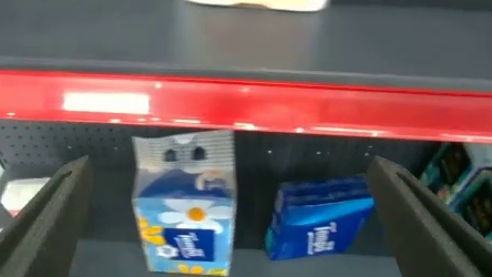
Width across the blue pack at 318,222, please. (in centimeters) It measures about 16.0 centimeters.
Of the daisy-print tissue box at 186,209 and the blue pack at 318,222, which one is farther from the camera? Farther: the blue pack
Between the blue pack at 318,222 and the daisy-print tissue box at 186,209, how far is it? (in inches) Looks like 8.9 inches.
